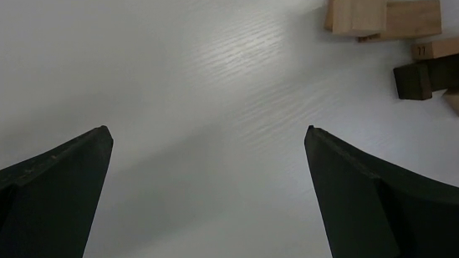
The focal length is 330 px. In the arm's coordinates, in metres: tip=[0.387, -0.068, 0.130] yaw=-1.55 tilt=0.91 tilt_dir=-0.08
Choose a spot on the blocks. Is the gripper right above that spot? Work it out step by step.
Blocks: at (358, 11)
Going straight down, the gripper lands at: (193, 121)
Gap right in the image: about 0.122 m
Gap up in the image: about 0.083 m
Image right, in the arm's axes = (cos(yaw), sin(yaw)) = (cos(-1.55), sin(-1.55)) = (0.021, -1.000)
Image up, in the arm's axes = (-sin(yaw), cos(yaw)) = (1.000, 0.021)
Move = gap right * image right + gap up * image up = 0.122 * (0.021, -1.000) + 0.083 * (1.000, 0.021) = (0.086, -0.120) m
Goal = tip + move = (0.387, -0.068) + (0.086, -0.120) = (0.473, -0.188) m
Length of the move = sqrt(0.086^2 + (-0.120)^2) = 0.148 m
Lined up (within 0.02 m)? 0.148 >= 0.02, so no
